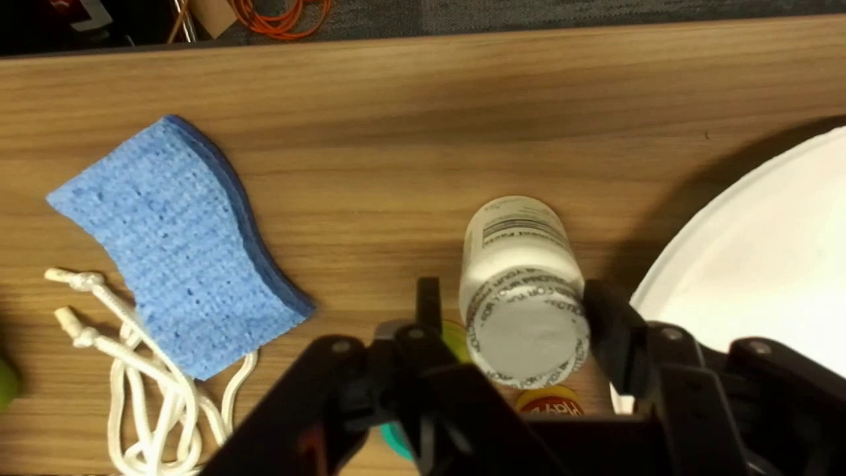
If a printer prints this photo starting from its top edge, which of the white bottle seen at (521, 289) or the blue sponge gets printed first?
Answer:
the blue sponge
Suppose the arm on whichever side of the frame is closer handles the blue sponge. Is that the left-side arm?
Answer:
yes
For the longest reach from an image edge to the blue sponge, should the arm enter from the left or right edge?
Answer:
right
